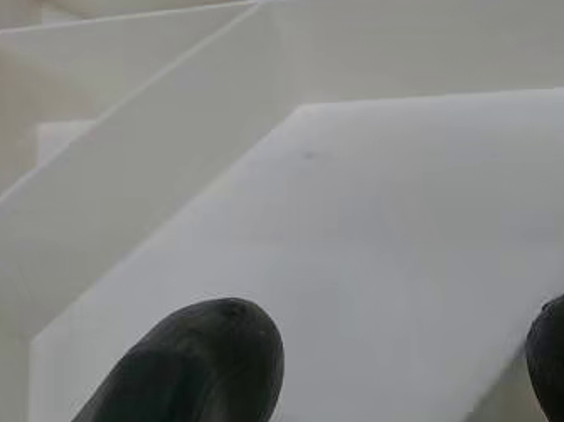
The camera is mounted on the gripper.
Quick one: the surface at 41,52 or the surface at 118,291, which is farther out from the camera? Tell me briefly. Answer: Probably the surface at 41,52.
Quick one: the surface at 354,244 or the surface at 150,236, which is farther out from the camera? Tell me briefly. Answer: Probably the surface at 150,236.
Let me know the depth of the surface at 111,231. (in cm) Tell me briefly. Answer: Somewhere near 17.5cm.
